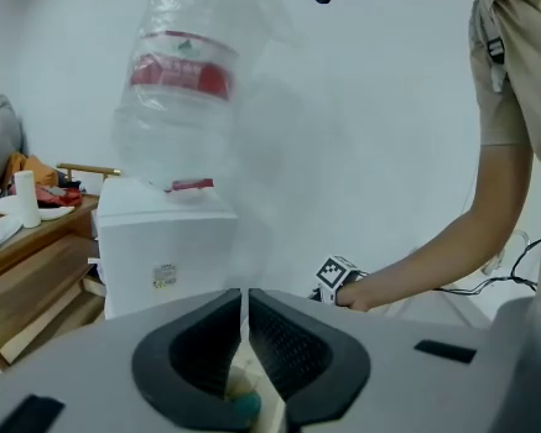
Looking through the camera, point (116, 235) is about 24.8 centimeters away.
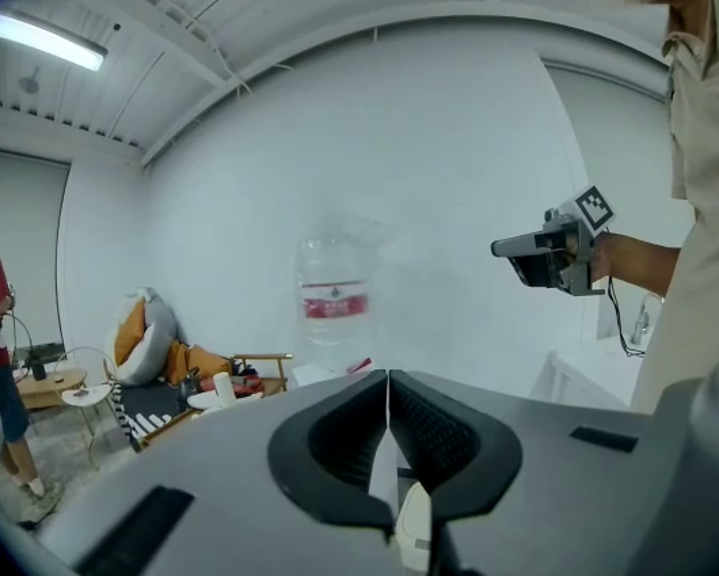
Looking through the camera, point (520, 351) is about 72.8 centimeters away.
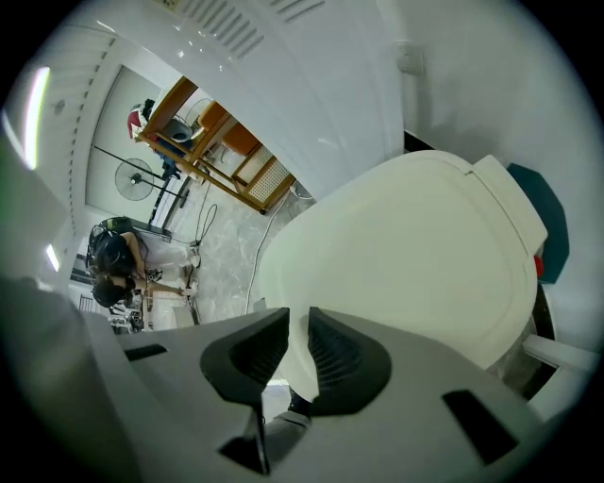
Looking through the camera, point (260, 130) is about 23.8 centimeters away.
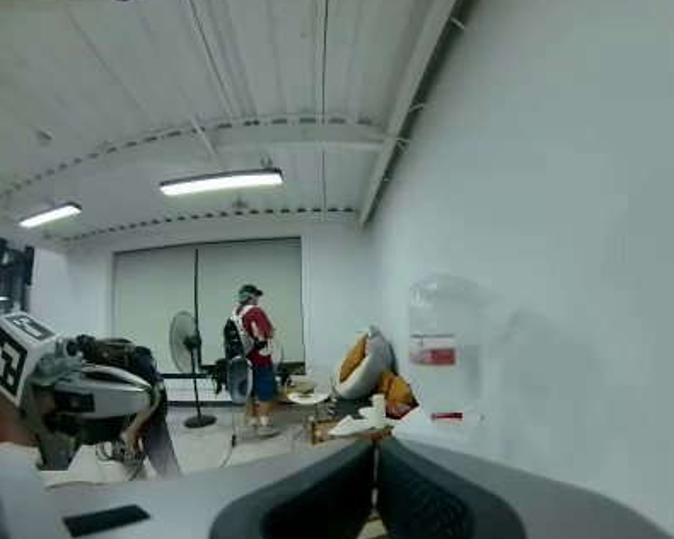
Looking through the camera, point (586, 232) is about 49.1 centimeters away.
